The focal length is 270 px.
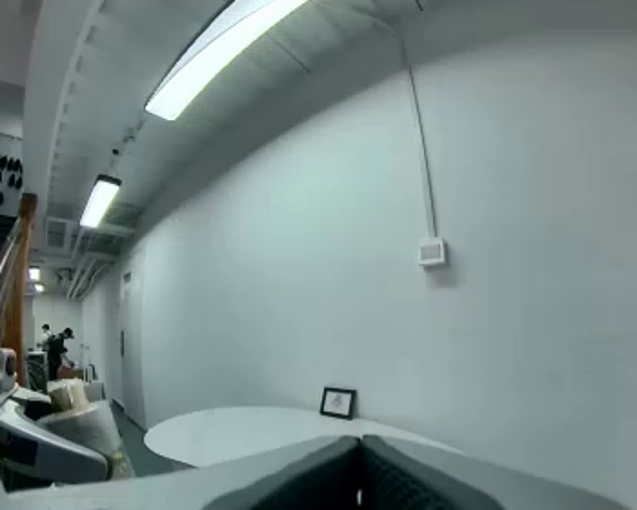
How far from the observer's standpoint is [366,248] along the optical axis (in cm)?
105.4

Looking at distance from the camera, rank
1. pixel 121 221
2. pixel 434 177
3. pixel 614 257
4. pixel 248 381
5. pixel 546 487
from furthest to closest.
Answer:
pixel 121 221
pixel 248 381
pixel 434 177
pixel 614 257
pixel 546 487

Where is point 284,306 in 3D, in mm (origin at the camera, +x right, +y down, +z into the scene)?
(-161, 240, 1278)

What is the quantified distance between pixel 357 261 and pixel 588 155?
2.923 feet

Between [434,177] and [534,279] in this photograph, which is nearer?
[534,279]

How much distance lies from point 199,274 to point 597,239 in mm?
2100

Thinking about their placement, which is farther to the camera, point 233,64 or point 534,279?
point 233,64

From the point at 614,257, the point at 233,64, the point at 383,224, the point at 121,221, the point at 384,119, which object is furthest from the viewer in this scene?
the point at 121,221

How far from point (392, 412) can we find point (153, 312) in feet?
7.731

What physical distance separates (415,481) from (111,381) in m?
4.874

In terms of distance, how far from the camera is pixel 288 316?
4.099 ft

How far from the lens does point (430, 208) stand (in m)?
0.914

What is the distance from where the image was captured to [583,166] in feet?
2.010

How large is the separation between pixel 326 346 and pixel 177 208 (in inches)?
78.26

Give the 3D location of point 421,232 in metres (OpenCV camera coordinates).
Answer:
(0.357, -0.087, 0.924)

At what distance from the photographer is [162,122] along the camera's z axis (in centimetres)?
192.7

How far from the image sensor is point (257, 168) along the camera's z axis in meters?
1.653

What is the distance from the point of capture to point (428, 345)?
0.818 metres

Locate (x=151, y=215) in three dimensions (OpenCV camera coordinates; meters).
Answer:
(-1.815, -0.461, 2.874)

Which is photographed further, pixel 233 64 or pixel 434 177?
pixel 233 64

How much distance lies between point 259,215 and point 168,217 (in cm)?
144.1

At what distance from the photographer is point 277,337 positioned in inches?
50.10

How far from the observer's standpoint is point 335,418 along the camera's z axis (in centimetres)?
93.7
